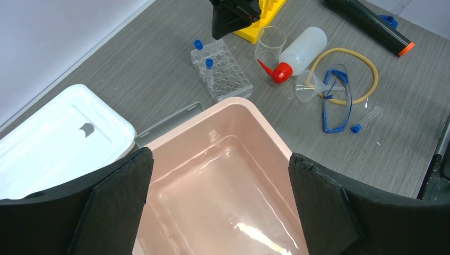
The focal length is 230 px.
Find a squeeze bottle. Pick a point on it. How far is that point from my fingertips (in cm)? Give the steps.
Where the fingertips would meet: at (220, 156), depth: about 14.9 cm
Squeeze bottle: at (308, 45), depth: about 46.6 cm
Ahead = object depth - fingertip depth = 46.6 - 14.9 = 31.7 cm
Right of the fingertips: about 17.4 cm
Down from the fingertips: about -18.7 cm
Total distance = sqrt(ahead^2 + right^2 + down^2) = sqrt(31.7^2 + 17.4^2 + (-18.7)^2) = 40.7 cm
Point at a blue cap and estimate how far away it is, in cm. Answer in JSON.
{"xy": [356, 127], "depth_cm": 44.6}
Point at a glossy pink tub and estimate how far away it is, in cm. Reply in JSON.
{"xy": [221, 209], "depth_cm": 39.3}
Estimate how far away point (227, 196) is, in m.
0.401
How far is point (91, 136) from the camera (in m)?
0.409
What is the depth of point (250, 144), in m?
0.370
